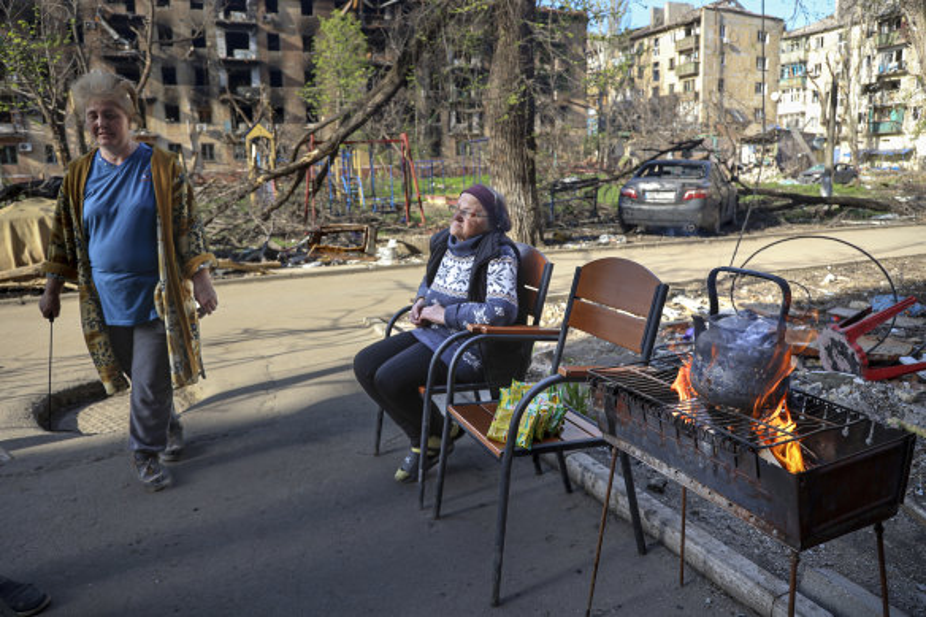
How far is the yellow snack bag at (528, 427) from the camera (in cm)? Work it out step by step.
Edges: (533, 400), (524, 449)
Real size ≈ 18.6 cm
Size in the image = √((533 − 524)² + (449 − 400)²) = 50 px
Focal length ≈ 710 px
Distance = focal length × real size ÷ size in the image = 710 × 18.6 ÷ 50 = 264.1 cm
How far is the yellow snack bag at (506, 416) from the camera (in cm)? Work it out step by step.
Edges: (524, 382), (504, 443)
Real size ≈ 25.8 cm
Size in the image = √((524 − 504)² + (443 − 382)²) = 64 px
Distance = focal length × real size ÷ size in the image = 710 × 25.8 ÷ 64 = 286.2 cm
